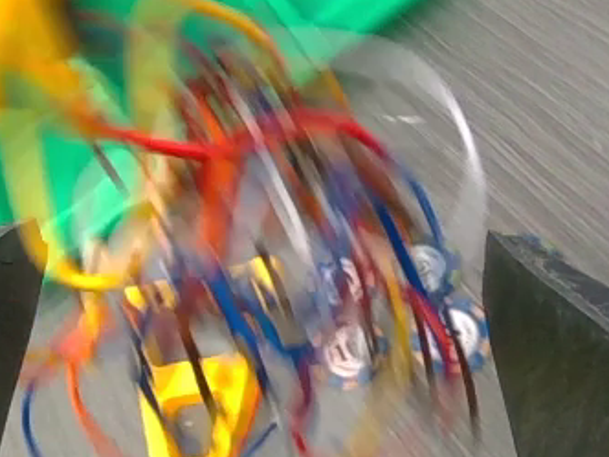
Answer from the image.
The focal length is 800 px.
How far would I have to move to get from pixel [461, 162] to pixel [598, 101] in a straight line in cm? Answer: 8.2
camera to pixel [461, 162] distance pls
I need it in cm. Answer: 45.3
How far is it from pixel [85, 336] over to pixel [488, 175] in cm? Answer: 26.0
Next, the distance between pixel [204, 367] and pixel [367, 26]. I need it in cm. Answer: 22.9
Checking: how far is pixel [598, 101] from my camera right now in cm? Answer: 43.9
